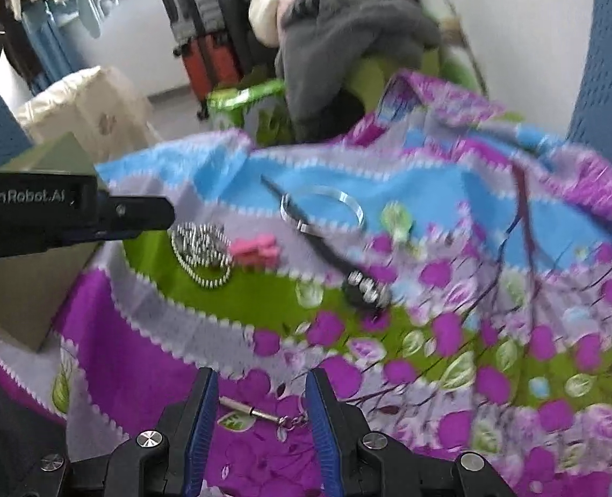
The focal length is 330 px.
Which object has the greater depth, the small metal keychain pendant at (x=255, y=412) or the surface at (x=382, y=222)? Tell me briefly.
Looks like the surface at (x=382, y=222).

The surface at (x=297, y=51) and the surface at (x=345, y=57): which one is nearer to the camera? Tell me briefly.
The surface at (x=345, y=57).

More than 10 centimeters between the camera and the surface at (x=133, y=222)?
Yes

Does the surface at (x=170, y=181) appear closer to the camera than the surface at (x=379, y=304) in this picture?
No

